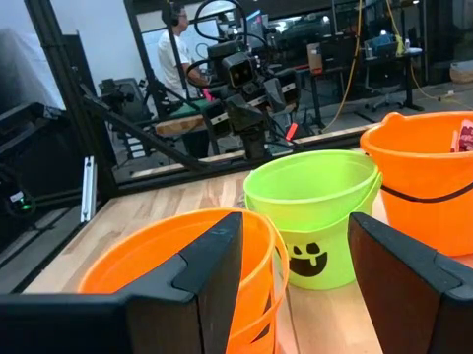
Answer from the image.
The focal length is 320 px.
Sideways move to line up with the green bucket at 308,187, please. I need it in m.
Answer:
right by 0.034 m
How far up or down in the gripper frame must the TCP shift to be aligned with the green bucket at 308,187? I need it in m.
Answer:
down by 0.107 m
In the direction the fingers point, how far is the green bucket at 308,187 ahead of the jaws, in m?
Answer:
0.297 m
